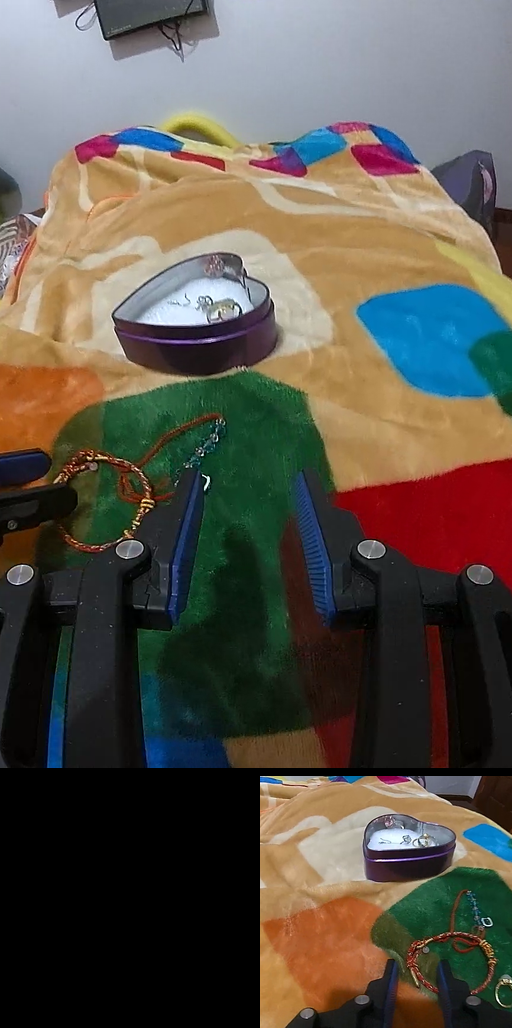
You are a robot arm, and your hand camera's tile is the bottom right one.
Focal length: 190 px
Query: Measure how far the purple heart-shaped tin at (409, 861) and the colourful fleece blanket at (313, 912) are from each other. (Unit: centimeters)
Result: About 9.3 centimeters.
Query: Compute the norm of the vector from point (376, 1012) to point (368, 1026). (Unit: centimeters)
Result: About 0.8 centimeters.
Query: How distant is point (499, 1025) from point (284, 904)? (Unit: centimeters)
Result: About 15.7 centimeters.
